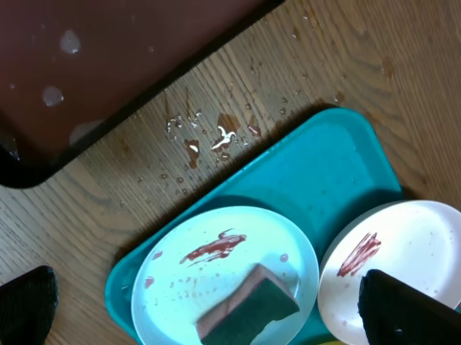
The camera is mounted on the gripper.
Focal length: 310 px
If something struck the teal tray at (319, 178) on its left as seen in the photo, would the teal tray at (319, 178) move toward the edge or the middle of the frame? the edge
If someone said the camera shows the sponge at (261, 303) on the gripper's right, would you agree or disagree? agree
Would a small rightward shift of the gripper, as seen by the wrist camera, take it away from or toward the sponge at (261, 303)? toward
